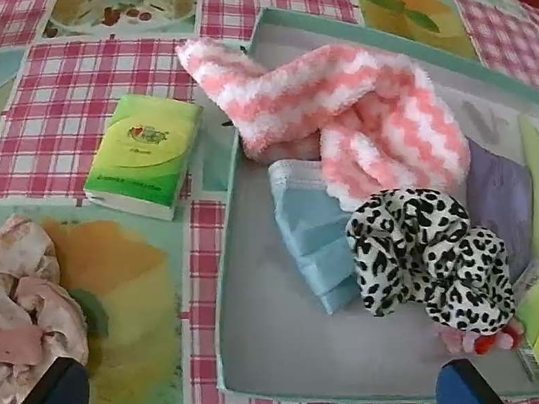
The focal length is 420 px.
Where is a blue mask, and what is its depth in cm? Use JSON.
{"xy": [309, 215], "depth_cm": 20.5}
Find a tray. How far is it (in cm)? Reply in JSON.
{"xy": [279, 346], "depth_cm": 20.3}
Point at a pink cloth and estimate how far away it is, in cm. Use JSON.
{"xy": [363, 110], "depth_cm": 22.6}
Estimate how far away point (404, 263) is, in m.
0.193
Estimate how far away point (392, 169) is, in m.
0.199
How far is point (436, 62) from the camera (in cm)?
27.1
